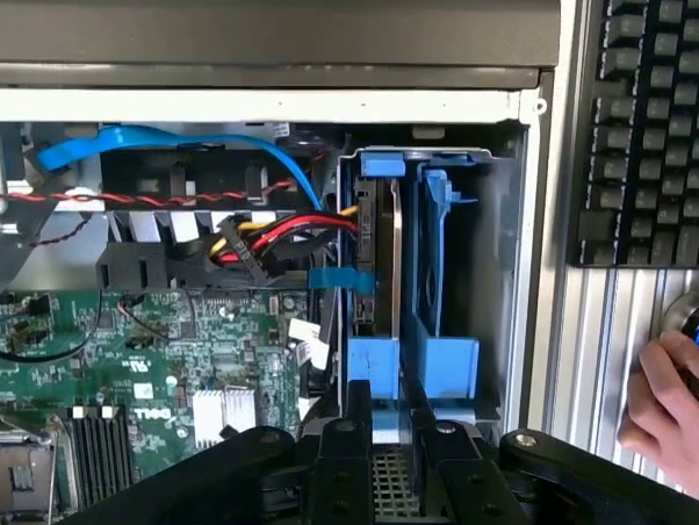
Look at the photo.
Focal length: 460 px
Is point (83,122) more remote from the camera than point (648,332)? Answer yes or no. No
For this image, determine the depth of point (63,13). 150 millimetres.
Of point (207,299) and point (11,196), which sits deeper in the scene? That's point (207,299).
